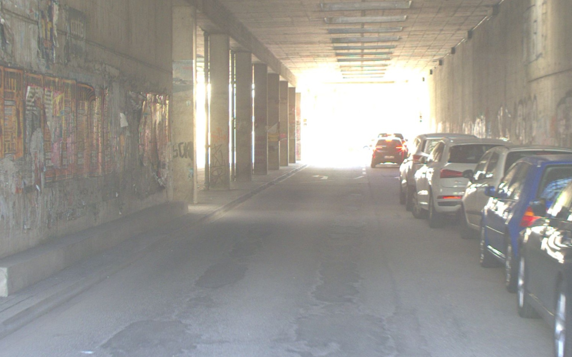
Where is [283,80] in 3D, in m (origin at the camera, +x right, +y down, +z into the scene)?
(-0.10, -4.17, 55.87)

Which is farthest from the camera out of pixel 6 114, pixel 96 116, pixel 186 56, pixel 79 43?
pixel 186 56

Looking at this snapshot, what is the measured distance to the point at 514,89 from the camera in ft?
110

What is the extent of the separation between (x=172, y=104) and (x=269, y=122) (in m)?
25.9

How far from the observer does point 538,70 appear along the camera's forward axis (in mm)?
28503

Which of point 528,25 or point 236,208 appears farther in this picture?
point 528,25

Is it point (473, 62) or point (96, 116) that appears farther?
point (473, 62)

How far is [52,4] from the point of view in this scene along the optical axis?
1405 centimetres

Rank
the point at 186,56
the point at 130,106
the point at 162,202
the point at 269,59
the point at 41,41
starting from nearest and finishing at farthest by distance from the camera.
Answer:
the point at 41,41, the point at 130,106, the point at 162,202, the point at 186,56, the point at 269,59

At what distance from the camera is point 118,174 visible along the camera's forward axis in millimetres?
17903

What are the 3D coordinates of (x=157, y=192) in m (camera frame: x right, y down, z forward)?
(-2.08, 0.23, 21.24)

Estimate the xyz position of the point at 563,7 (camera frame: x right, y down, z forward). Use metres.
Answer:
(5.31, -3.25, 25.17)

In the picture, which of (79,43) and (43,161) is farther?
(79,43)

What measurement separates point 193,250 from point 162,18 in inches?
217

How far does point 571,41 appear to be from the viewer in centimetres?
2410

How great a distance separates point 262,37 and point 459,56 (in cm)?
1549

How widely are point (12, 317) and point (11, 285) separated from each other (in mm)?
1030

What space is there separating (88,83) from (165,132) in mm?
6241

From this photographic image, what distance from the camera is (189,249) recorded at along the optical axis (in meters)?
18.3

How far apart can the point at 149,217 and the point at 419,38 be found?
91.6ft

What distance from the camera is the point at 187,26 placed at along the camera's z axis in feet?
90.1

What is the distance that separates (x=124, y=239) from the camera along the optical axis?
1700cm

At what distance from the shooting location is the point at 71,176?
588 inches
